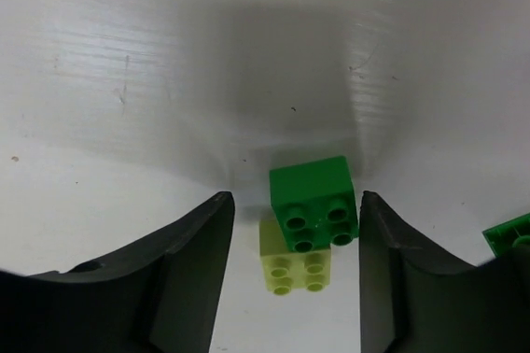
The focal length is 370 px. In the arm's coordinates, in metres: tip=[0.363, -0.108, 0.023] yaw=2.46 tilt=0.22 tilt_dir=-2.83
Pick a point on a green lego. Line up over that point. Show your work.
Green lego: pixel (312, 194)
Where the gripper would land: (283, 202)
Gap right in the image ≈ 0.010 m
Gap up in the image ≈ 0.013 m
Image right, in the arm's axes = (cos(yaw), sin(yaw)) = (cos(2.46), sin(2.46)) = (-0.777, 0.630)
Image up, in the arm's axes = (-sin(yaw), cos(yaw)) = (-0.630, -0.777)
Move = gap right × image right + gap up × image up = 0.010 × (-0.777, 0.630) + 0.013 × (-0.630, -0.777) = (-0.016, -0.004) m
New position = tip + move = (0.363, -0.108) + (-0.016, -0.004) = (0.347, -0.112) m
Distance to move = √((-0.016)² + (-0.004)²) = 0.016 m
Already lined up (within 0.02 m)? 0.016 < 0.02, so yes
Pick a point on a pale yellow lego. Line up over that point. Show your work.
Pale yellow lego: pixel (289, 272)
Where the gripper would land: (283, 202)
Gap right in the image ≈ 0.001 m
Gap up in the image ≈ -0.035 m
Image right, in the arm's axes = (cos(yaw), sin(yaw)) = (cos(2.46), sin(2.46)) = (-0.777, 0.630)
Image up, in the arm's axes = (-sin(yaw), cos(yaw)) = (-0.630, -0.777)
Move = gap right × image right + gap up × image up = 0.001 × (-0.777, 0.630) + (-0.035) × (-0.630, -0.777) = (0.021, 0.028) m
New position = tip + move = (0.363, -0.108) + (0.021, 0.028) = (0.384, -0.080) m
Distance to move = √(0.021² + 0.028²) = 0.035 m
Already lined up (within 0.02 m)? 0.035 ≥ 0.02, so no
